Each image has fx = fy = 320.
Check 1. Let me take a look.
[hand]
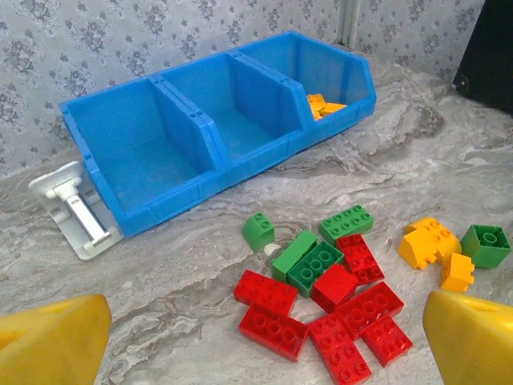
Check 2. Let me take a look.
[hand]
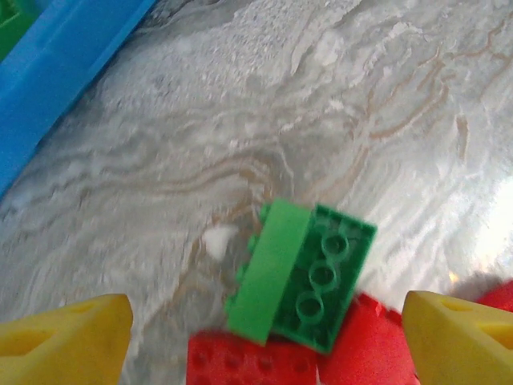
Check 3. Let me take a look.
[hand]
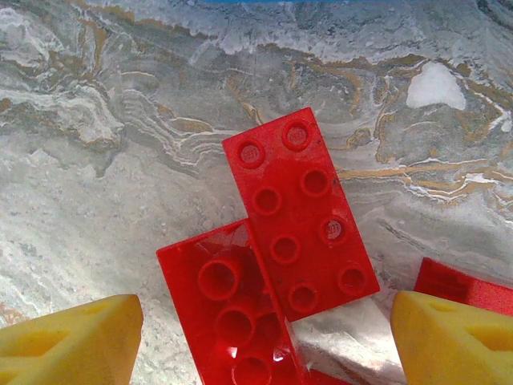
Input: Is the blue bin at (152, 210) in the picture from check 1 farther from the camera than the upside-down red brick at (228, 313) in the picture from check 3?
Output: Yes.
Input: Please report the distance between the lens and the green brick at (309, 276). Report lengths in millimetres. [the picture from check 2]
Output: 152
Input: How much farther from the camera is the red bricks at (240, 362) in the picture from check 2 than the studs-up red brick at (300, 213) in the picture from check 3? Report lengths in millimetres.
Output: 49
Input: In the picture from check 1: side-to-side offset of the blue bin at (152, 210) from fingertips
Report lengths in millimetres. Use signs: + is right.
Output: -143
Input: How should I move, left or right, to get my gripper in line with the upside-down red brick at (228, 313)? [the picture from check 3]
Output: left
